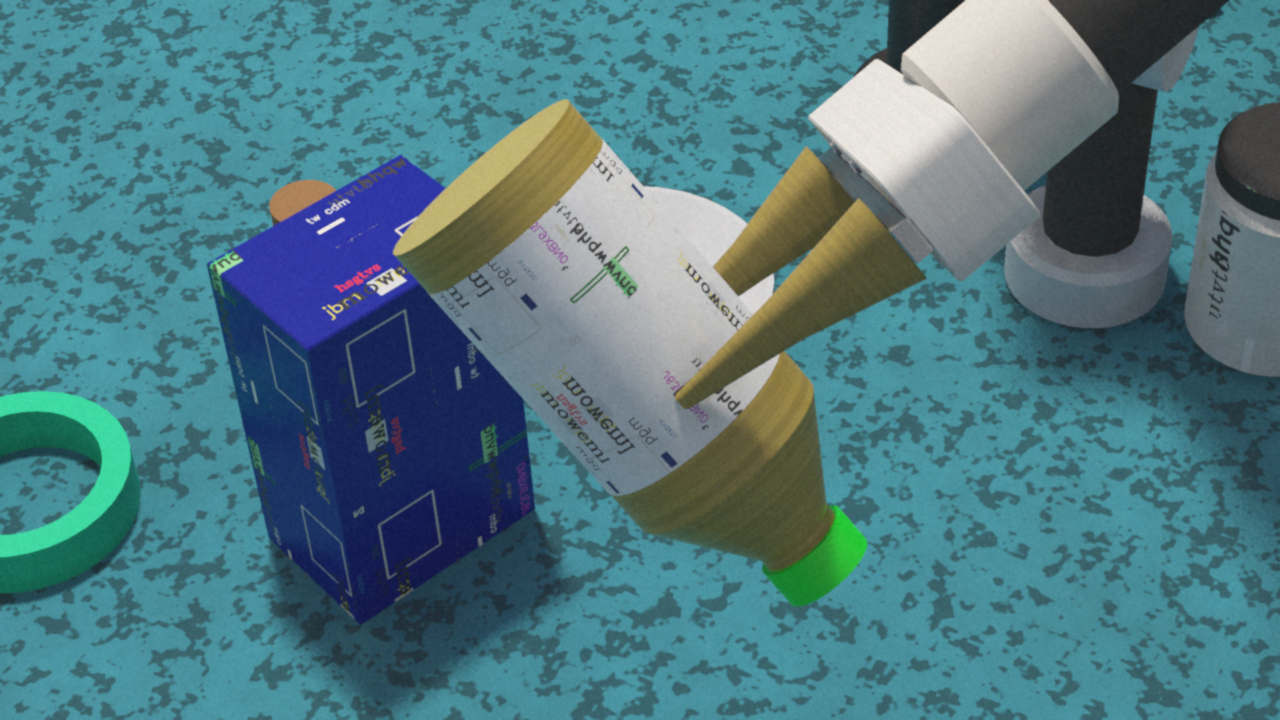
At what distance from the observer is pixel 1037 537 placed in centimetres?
106.2

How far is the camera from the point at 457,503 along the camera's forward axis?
41.06 inches

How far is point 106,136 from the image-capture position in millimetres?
1291

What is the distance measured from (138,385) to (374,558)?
0.20m

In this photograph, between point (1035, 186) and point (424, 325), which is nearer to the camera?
point (424, 325)

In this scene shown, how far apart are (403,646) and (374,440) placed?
0.10 m

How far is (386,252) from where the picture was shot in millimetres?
963

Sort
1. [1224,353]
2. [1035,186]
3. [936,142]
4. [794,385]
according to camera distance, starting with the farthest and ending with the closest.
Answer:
[1035,186] → [1224,353] → [794,385] → [936,142]

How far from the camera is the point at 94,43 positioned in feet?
4.43

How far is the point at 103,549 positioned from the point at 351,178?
271 millimetres

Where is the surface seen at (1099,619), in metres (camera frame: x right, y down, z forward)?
(0.196, 0.110, 1.027)

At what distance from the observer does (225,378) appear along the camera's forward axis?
1155 millimetres

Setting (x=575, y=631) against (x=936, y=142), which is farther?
(x=575, y=631)

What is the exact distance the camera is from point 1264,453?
1092mm

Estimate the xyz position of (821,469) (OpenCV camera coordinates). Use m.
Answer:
(0.053, 0.032, 0.711)

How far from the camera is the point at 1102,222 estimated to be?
1.12 meters

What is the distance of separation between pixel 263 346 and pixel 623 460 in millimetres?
314

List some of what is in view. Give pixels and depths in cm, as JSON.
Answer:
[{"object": "bottle", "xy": [624, 346], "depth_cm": 67.0}]
